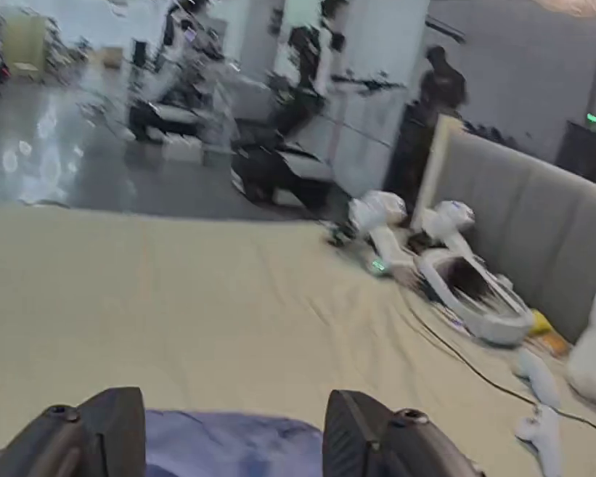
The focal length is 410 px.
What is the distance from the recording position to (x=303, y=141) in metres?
4.224

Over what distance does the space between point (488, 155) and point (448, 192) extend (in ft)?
0.584

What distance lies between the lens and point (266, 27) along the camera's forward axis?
535.4cm

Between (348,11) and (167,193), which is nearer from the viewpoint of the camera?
(167,193)

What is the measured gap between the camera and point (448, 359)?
0.694 m

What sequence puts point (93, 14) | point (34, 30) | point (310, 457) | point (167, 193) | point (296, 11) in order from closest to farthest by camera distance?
point (310, 457) < point (167, 193) < point (296, 11) < point (34, 30) < point (93, 14)

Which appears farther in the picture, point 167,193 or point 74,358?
point 167,193

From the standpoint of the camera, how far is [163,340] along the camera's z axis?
21.58 inches

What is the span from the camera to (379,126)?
302.9cm

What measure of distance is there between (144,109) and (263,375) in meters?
3.650

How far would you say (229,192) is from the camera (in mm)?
2916

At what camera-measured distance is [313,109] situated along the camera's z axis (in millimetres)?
2738

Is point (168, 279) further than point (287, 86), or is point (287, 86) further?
point (287, 86)

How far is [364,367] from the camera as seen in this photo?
2.037 ft

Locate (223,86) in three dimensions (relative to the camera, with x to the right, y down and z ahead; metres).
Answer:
(-0.713, -1.514, 3.866)

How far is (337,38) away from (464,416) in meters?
2.413

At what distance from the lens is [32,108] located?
4067mm

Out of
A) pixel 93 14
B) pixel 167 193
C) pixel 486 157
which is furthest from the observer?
pixel 93 14

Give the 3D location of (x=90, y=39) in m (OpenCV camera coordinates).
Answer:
(-3.304, -3.265, 5.590)

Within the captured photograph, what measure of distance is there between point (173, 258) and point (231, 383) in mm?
350

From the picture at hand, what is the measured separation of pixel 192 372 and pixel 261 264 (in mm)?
374

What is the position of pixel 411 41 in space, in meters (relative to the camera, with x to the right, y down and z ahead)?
(0.831, -1.367, 2.629)

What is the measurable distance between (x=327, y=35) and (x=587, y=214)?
2083mm
